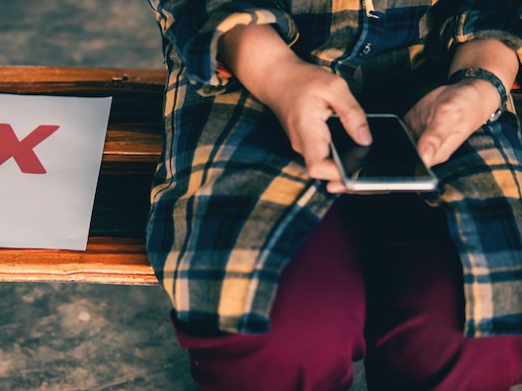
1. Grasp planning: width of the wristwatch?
About 41 millimeters
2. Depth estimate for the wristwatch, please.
About 805 millimeters
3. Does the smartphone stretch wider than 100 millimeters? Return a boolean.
False
